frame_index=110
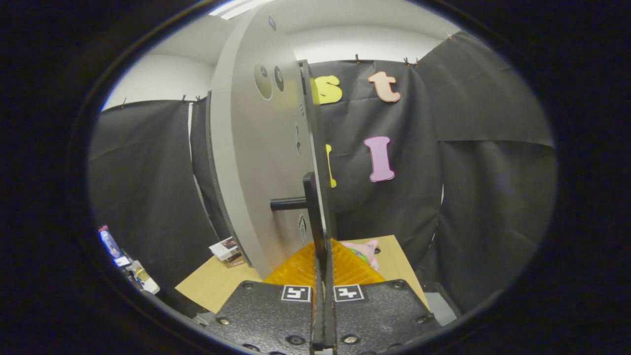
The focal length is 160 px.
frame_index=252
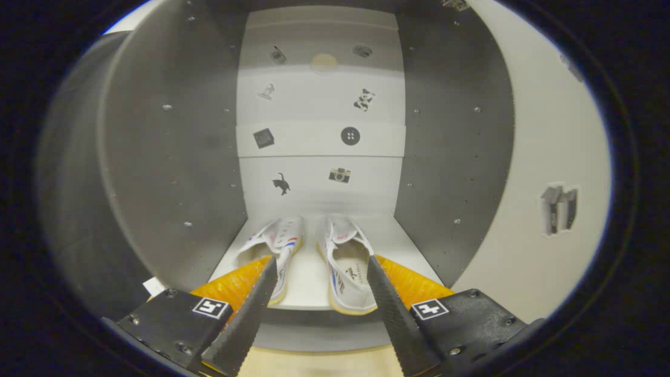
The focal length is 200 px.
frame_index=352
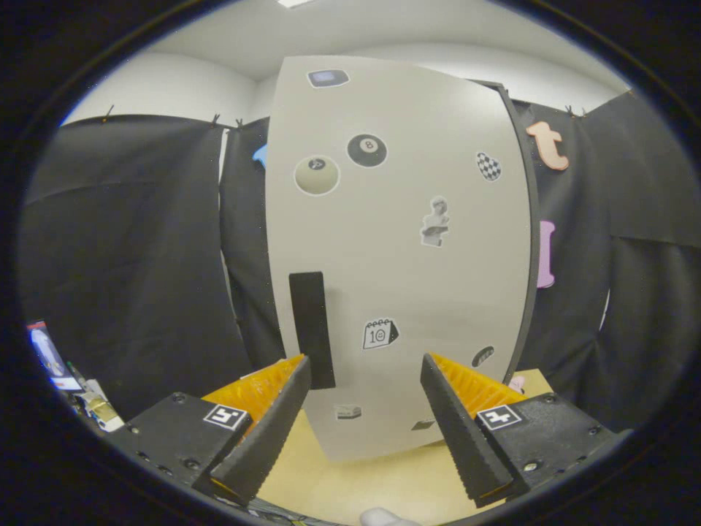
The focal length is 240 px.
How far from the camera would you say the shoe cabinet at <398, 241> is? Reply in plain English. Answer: That's 9.7 inches.
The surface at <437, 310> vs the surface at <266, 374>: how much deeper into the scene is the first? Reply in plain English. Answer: 5.9 inches, approximately.
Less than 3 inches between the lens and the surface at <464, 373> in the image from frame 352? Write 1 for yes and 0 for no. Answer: 0
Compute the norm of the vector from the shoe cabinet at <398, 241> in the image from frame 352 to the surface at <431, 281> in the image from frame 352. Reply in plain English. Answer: About 2.6 inches.
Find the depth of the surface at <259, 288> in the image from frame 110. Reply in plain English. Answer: That's 2.3 inches.
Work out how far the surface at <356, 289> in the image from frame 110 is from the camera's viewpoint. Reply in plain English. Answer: Its depth is about 2.3 inches.
